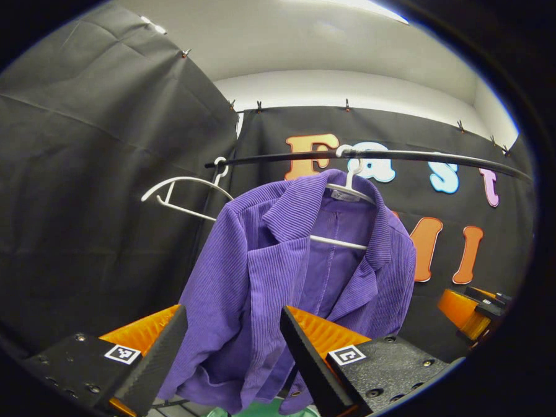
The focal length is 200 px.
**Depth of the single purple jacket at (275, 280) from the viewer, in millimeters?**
228

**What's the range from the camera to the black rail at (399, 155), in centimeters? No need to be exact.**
29

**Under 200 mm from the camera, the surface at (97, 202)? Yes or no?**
No

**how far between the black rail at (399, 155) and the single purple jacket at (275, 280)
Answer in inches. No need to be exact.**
12

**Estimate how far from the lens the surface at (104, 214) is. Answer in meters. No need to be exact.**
0.39

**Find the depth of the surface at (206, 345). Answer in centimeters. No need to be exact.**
21

